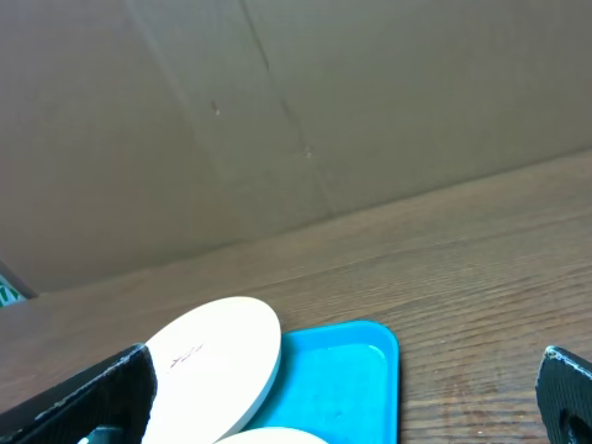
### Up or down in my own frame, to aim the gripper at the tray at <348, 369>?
down

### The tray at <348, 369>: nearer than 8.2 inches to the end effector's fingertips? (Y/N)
N

